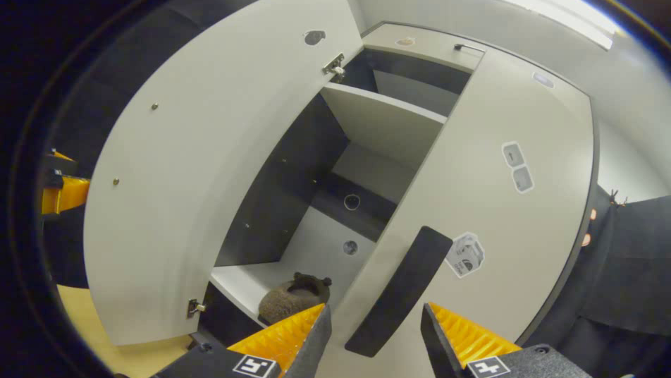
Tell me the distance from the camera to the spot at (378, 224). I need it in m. 0.554
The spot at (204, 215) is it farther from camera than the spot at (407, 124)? No
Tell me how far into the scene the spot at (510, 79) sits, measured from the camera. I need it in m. 0.224
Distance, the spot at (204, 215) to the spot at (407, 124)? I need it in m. 0.378
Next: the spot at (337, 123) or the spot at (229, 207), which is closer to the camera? spot at (229, 207)
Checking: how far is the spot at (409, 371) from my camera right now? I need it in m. 0.164
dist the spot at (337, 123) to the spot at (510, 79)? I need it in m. 0.399
